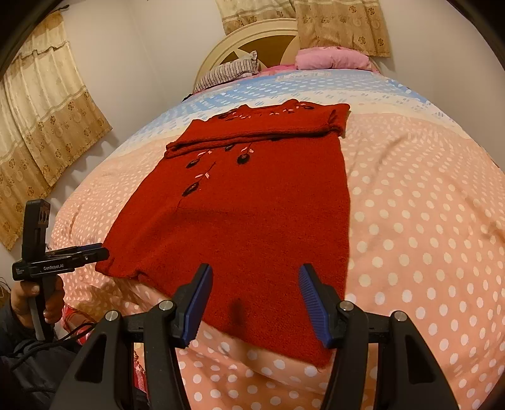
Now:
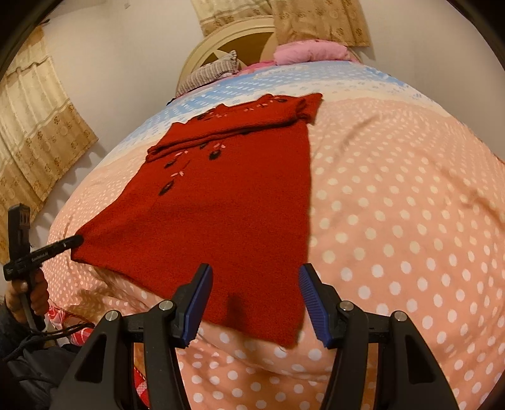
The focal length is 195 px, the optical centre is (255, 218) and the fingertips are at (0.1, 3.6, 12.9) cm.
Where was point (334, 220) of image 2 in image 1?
[371, 244]
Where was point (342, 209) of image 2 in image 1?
[379, 234]
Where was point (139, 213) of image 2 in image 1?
[159, 214]
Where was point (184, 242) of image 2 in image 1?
[213, 251]
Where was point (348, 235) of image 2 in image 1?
[383, 260]
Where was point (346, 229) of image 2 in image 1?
[382, 254]
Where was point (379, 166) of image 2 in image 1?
[411, 190]
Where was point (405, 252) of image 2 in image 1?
[432, 279]
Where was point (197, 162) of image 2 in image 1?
[224, 165]
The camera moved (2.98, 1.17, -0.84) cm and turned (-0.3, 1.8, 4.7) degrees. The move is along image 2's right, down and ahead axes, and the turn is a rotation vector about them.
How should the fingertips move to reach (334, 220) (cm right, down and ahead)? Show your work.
Match in image 1: (371, 244)
Lens distortion: too large to triangulate
Depth by eye ≈ 16.0 cm
Right of the camera ≈ 6.9 cm
Down from the camera ≈ 0.2 cm
Offset = (right, down, depth) − fingertips = (6.9, 0.2, 16.0) − (0.1, 3.6, 12.9) = (6.8, -3.4, 3.1) cm
Would closing now pinch that exact spot? no
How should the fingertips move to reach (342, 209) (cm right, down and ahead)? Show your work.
Match in image 1: (379, 234)
Lens distortion: too large to triangulate
Depth by eye ≈ 16.5 cm
Right of the camera ≈ 7.9 cm
Down from the camera ≈ -0.8 cm
Offset = (right, down, depth) − fingertips = (7.9, -0.8, 16.5) − (0.1, 3.6, 12.9) = (7.8, -4.4, 3.6) cm
Would closing now pinch that exact spot? no
